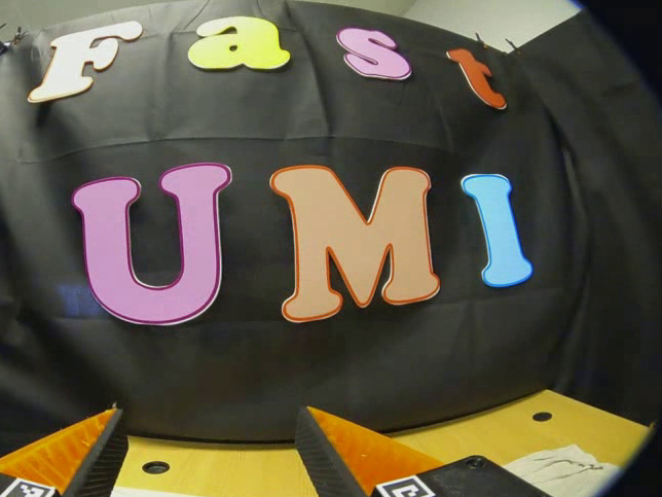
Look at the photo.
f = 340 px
3D dist the spot at x=44, y=274 to the spot at x=89, y=168 - 24 cm
closer to camera (the spot at x=150, y=407 vs the spot at x=445, y=416) - the spot at x=150, y=407
real distance the spot at x=445, y=416 to the spot at x=425, y=287 - 33 cm
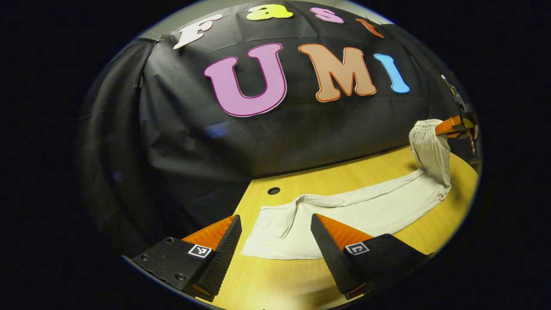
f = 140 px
3D dist the spot at x=193, y=193 to the spot at x=243, y=101 - 56 cm
closer to camera (the spot at x=165, y=146 vs the spot at x=215, y=62) - the spot at x=215, y=62
real distance the spot at x=340, y=231 to the spot at x=182, y=143 - 64 cm
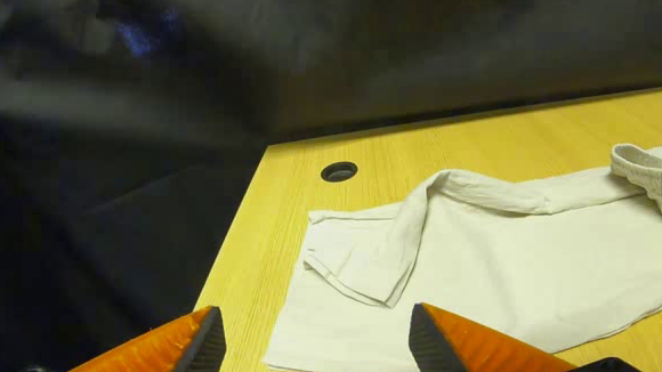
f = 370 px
3D dist the spot at x=40, y=98 to the spot at x=382, y=152 - 58 cm
closer to camera (the spot at x=303, y=274 vs the spot at x=72, y=290) - the spot at x=303, y=274
real distance the spot at x=303, y=274 to the spot at x=72, y=290 - 52 cm
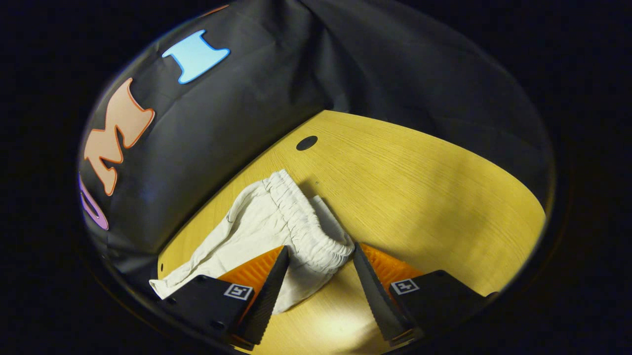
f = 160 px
3D dist the spot at x=298, y=149 to the spot at x=207, y=200 - 39 cm
closer to camera (the spot at x=409, y=254 vs the spot at x=210, y=252) - the spot at x=409, y=254
real distance the spot at x=210, y=252 to the spot at x=212, y=245 - 2 cm
